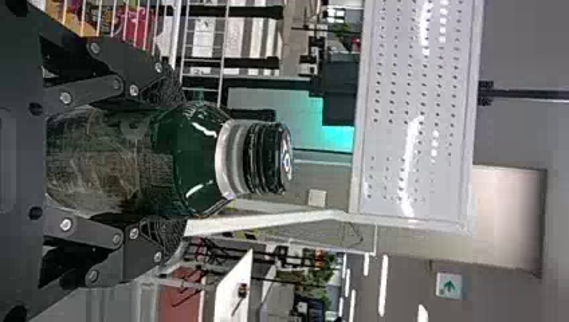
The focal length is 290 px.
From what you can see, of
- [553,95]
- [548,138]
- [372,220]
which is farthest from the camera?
[548,138]

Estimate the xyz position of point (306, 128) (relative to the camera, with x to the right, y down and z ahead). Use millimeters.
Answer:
(133, -237, 2188)

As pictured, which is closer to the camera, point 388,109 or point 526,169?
point 388,109

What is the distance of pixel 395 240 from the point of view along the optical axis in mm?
2083

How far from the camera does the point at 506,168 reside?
200.9 centimetres

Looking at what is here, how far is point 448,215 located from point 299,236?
1.751 meters

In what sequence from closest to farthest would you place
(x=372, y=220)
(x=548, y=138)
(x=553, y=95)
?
(x=372, y=220) → (x=553, y=95) → (x=548, y=138)

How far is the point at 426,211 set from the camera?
1.532ft

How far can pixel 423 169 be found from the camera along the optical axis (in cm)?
47.2

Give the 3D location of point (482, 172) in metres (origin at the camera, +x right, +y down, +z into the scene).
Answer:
(1.352, 0.088, 2.020)

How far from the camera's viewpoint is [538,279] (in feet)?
6.351

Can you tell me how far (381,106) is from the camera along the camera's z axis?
487 mm

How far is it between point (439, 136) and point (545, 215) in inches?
84.13

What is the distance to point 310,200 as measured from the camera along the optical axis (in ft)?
7.003

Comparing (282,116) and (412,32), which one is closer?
(412,32)

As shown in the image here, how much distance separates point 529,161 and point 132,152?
2.685m

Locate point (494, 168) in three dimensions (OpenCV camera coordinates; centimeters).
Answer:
(143.4, 6.0, 201.5)

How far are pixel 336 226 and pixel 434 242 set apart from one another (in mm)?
691

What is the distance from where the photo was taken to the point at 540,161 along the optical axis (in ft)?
6.653

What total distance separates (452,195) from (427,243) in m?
1.816

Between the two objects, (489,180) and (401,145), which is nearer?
(401,145)

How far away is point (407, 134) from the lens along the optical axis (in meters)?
0.479

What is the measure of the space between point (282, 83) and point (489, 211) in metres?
1.690
